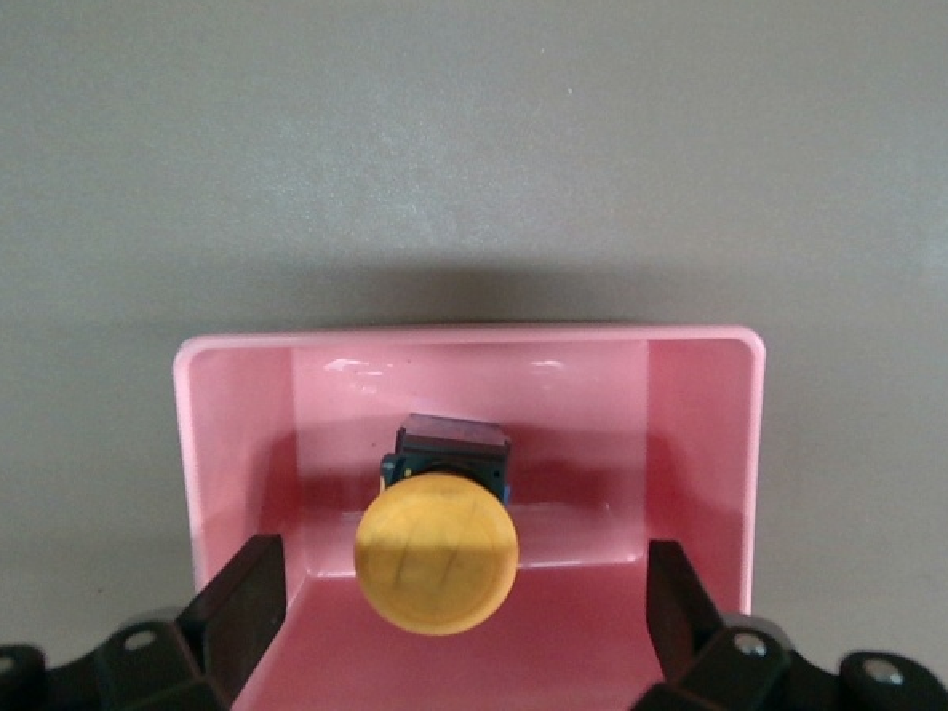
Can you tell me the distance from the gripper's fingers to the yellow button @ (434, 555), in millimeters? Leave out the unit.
25

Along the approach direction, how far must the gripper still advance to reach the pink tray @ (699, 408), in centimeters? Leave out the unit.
2.6

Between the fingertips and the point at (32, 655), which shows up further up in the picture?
the fingertips

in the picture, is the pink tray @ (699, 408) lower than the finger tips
no

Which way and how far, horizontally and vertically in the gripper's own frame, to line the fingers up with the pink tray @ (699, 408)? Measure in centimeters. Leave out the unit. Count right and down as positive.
+6.8, -3.3

